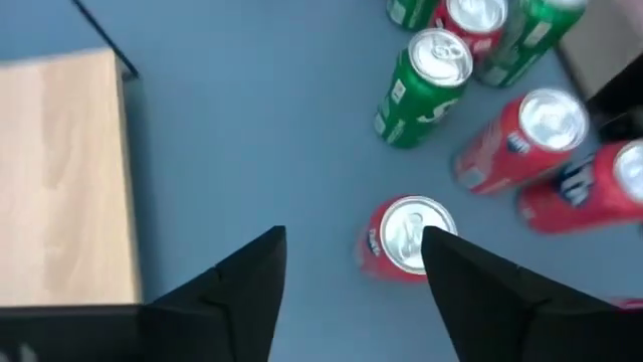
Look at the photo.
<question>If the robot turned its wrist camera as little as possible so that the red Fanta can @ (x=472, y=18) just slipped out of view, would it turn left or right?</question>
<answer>Left.</answer>
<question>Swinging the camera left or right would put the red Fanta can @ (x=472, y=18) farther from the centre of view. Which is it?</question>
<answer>Left.</answer>
